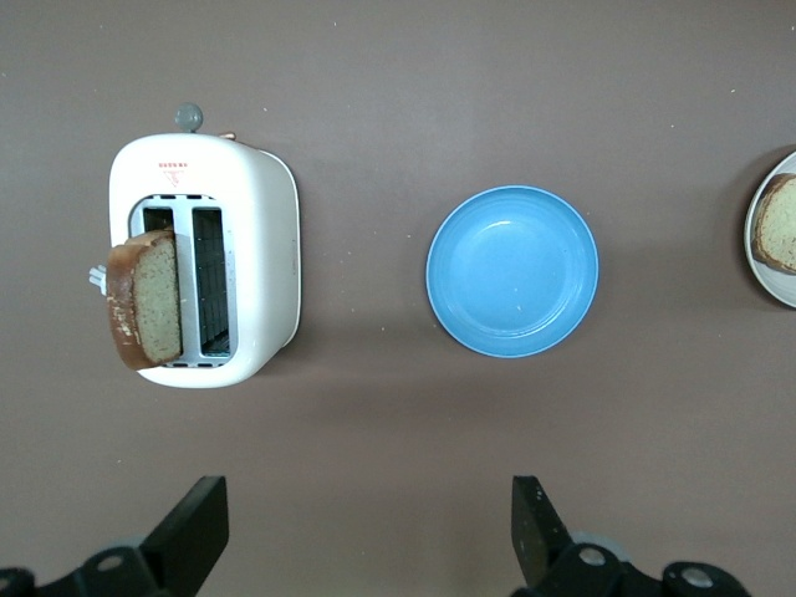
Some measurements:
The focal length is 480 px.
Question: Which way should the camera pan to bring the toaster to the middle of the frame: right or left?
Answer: left

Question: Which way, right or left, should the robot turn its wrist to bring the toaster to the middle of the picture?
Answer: left

